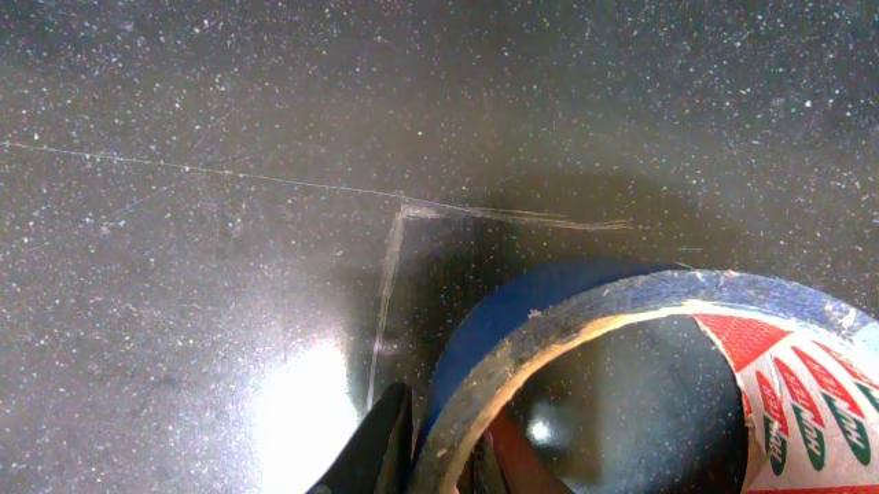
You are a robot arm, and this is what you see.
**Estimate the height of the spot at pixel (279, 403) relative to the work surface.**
approximately 0.0 cm

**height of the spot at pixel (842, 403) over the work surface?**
approximately 2.4 cm

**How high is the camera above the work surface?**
approximately 11.5 cm

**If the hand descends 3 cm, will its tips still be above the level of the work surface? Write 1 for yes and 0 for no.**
0

